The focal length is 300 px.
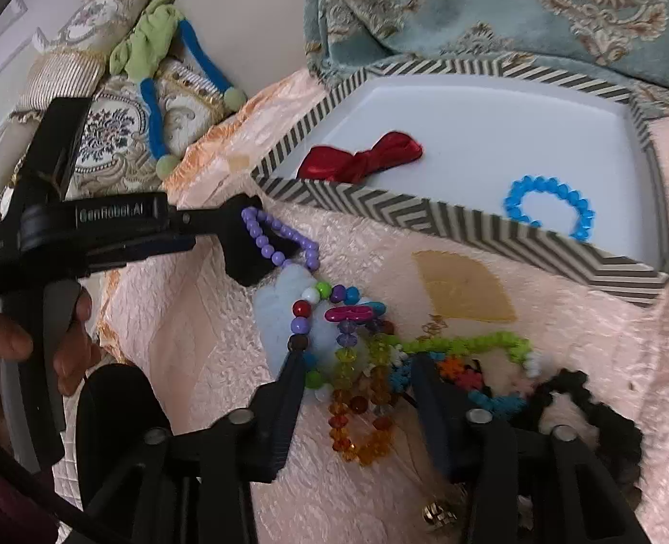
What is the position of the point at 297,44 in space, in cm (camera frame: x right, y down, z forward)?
(-8.9, -49.2, 50.1)

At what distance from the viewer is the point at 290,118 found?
1.349 ft

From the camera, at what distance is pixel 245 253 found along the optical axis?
0.698 feet

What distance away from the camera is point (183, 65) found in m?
0.654

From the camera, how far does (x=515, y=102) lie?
0.224 metres

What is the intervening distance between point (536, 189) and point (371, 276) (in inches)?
5.25

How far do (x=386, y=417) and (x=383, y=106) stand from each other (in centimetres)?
32.7

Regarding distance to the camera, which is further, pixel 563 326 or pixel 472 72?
pixel 472 72

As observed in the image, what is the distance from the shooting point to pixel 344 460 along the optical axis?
4.89 inches

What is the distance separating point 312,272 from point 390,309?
6.8 centimetres

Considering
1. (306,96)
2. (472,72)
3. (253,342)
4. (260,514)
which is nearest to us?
(260,514)

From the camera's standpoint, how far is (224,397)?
184 millimetres

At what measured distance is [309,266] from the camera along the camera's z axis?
0.214 metres

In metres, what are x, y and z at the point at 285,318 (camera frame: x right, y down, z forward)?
(-0.027, 0.025, 0.158)

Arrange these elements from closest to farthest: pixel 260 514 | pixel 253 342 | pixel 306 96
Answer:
pixel 260 514 < pixel 253 342 < pixel 306 96

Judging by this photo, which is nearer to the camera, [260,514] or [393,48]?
[260,514]

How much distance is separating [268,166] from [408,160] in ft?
0.450

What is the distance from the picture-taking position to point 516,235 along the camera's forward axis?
133 millimetres

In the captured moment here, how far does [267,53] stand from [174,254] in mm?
573

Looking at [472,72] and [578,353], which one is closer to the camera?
[578,353]

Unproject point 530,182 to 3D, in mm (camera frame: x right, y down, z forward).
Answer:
(136, -65, 168)

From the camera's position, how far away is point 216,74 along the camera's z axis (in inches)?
25.89

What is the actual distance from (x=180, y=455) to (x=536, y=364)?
5.79 inches
